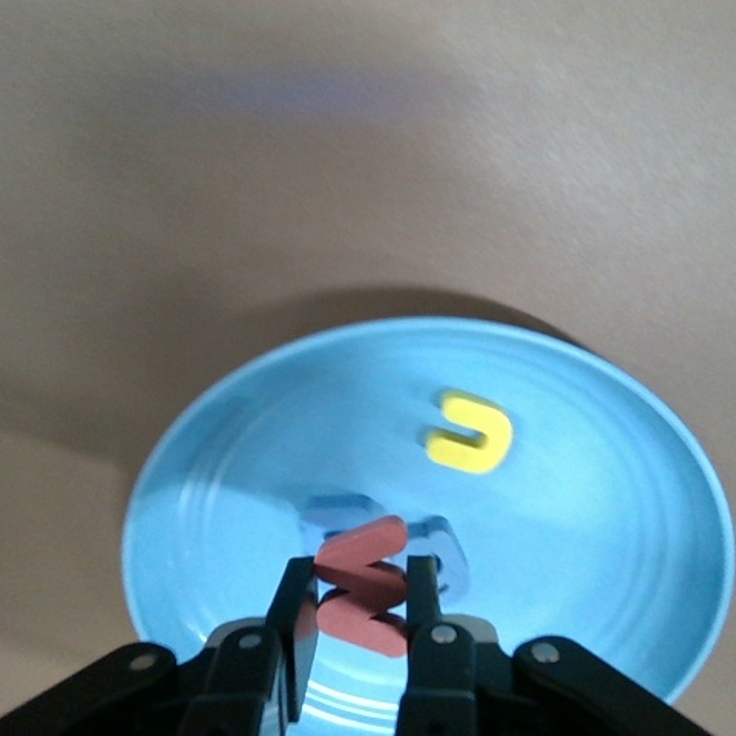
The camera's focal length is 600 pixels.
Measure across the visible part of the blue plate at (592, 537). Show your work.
Actual size ≈ 17.8 cm
Edges: (141, 473), (731, 523)
Apparent size = sqrt((731 - 141)^2 + (523 - 473)^2) = 592 px
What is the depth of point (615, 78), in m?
0.155
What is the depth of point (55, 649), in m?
0.239
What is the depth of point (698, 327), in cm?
18.1
